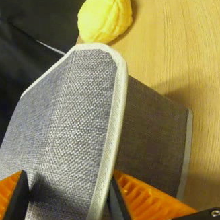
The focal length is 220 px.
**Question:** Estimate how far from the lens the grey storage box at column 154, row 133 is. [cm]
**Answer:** 21.5 cm

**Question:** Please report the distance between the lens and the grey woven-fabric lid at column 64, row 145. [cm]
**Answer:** 14.5 cm

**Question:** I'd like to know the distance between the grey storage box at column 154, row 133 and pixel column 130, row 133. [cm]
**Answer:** 3.7 cm

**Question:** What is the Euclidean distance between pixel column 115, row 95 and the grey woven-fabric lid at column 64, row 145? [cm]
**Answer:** 5.1 cm

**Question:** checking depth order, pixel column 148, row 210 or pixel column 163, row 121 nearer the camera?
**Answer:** Pixel column 148, row 210

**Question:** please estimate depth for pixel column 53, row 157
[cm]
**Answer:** 14.5 cm

